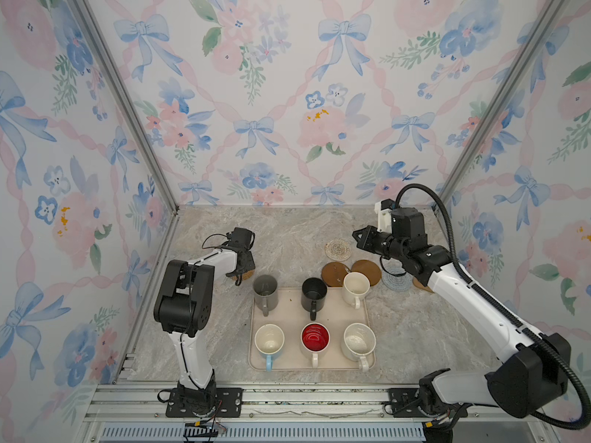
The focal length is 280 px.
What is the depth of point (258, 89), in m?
0.885
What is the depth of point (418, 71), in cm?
84.3
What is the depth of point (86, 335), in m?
0.733
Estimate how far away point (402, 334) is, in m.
0.880
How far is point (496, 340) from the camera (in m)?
0.449
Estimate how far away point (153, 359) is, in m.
0.831
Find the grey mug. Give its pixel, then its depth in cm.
(265, 286), 88.3 cm
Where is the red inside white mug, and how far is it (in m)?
(315, 336), 0.854 m
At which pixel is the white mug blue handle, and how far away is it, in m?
(269, 339), 0.844 m
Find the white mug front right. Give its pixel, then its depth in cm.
(359, 339), 85.3 cm
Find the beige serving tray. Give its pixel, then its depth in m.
(337, 314), 0.918 m
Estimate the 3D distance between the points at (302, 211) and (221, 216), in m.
0.355
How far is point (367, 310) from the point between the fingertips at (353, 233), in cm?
28.7
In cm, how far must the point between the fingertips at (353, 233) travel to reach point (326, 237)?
32.5
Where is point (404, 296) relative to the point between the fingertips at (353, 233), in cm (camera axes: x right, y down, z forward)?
21.2, 21.8, 15.1
